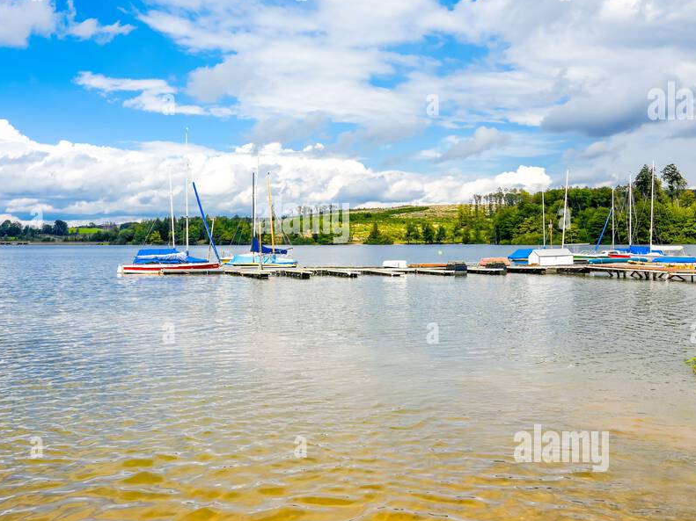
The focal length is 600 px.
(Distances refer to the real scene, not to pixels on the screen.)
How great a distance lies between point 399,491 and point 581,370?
12778mm

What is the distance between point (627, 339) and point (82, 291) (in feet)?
157

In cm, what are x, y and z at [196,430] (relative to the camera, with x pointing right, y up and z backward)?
(-338, -378, -1311)

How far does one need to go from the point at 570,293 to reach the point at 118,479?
49.4 m

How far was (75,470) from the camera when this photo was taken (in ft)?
34.7

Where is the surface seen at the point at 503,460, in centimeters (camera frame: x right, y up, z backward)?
(289, -377, -1151)

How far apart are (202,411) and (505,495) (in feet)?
25.6

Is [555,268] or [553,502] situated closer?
[553,502]

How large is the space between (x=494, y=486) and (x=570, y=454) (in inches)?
99.8

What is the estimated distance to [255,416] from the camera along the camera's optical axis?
1425cm

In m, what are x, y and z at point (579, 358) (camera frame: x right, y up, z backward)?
(8.52, -3.64, -23.04)

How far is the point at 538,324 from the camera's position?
109 feet

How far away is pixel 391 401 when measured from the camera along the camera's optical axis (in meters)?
16.0

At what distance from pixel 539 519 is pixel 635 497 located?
203 cm

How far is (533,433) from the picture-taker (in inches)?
523

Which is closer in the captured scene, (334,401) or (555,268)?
(334,401)

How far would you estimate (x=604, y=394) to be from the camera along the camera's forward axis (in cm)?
1709

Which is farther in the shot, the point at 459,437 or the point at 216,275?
the point at 216,275

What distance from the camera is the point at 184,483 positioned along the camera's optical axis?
10.1m

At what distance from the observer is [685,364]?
2161 centimetres

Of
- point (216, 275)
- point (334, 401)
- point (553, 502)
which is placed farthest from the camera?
point (216, 275)

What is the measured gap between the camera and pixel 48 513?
874cm

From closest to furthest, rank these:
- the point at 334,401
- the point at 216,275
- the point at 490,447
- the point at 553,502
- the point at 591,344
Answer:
the point at 553,502, the point at 490,447, the point at 334,401, the point at 591,344, the point at 216,275
